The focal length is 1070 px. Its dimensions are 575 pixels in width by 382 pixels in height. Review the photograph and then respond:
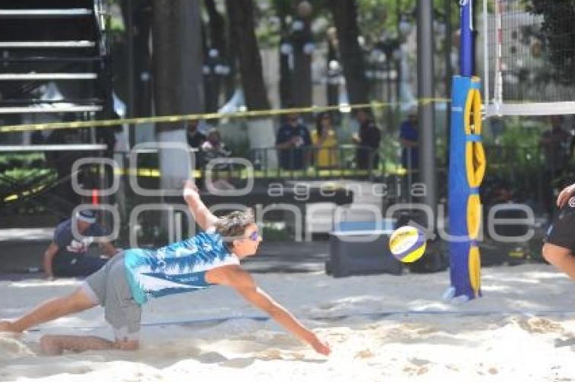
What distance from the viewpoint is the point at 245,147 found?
2098cm

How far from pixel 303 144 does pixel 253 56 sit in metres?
3.85

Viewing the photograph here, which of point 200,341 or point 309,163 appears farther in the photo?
point 309,163

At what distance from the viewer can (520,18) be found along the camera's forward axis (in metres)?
11.6

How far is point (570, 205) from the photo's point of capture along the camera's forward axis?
6817 mm

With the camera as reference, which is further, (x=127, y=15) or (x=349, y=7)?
(x=349, y=7)

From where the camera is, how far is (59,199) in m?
11.9

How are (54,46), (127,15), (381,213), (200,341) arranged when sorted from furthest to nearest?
1. (127,15)
2. (381,213)
3. (54,46)
4. (200,341)

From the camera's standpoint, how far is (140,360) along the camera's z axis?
20.1 feet

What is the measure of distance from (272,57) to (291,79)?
23901 millimetres

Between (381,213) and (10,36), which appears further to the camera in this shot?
(381,213)

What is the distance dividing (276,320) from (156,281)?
0.74 m

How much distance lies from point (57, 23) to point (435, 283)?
5588mm

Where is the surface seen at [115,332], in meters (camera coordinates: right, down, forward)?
(-1.02, 0.84, 6.37)

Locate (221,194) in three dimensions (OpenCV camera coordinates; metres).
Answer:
(-0.80, 0.04, 12.86)

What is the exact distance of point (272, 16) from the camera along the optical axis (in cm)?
3755

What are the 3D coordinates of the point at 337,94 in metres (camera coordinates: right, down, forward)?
(1.60, -3.06, 34.03)

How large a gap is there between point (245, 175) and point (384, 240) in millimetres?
5020

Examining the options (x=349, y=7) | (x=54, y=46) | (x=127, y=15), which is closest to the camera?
(x=54, y=46)

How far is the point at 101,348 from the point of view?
20.8 feet

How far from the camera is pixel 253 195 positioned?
13156mm

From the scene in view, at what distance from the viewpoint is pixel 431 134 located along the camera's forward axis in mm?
10490

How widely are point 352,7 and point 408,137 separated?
7299 mm
